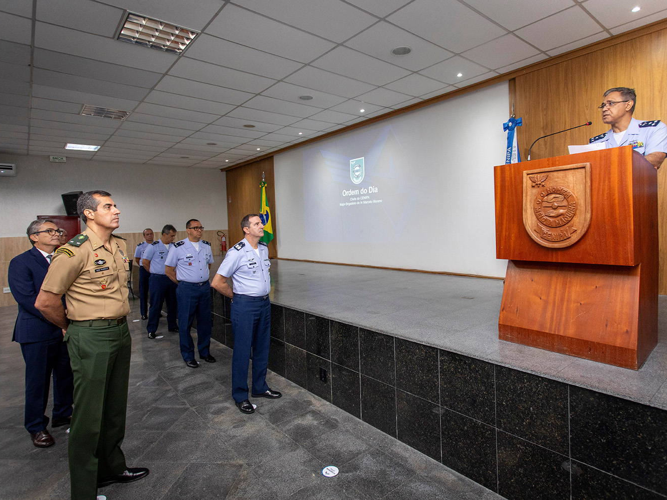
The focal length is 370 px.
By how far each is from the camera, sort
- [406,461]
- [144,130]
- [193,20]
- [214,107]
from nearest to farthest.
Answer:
[406,461], [193,20], [214,107], [144,130]

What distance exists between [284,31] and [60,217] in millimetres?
8416

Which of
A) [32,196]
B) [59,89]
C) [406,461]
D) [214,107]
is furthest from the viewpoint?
[32,196]

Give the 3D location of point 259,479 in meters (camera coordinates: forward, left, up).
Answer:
(2.12, 0.42, -1.32)

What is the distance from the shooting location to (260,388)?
126 inches

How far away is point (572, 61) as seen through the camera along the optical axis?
184 inches

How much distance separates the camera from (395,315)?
326 centimetres

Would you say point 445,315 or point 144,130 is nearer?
point 445,315

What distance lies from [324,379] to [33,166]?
9.68 metres

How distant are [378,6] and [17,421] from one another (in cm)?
472

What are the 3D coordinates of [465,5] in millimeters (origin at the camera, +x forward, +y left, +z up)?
(3513, -1232, 2290)

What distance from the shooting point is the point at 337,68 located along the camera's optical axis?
477cm

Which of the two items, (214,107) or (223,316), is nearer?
(223,316)

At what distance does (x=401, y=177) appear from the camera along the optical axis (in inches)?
271

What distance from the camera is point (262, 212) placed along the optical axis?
10.3m

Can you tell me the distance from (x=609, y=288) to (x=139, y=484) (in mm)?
2810

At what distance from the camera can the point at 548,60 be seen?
4.81m

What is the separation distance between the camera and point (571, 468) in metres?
1.75

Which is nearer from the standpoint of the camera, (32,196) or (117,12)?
(117,12)

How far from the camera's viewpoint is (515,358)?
207 centimetres

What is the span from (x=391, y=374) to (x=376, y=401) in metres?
0.28

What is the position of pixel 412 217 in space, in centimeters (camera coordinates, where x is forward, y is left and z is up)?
(676, -142, 59)

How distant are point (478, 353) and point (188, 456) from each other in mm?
1934
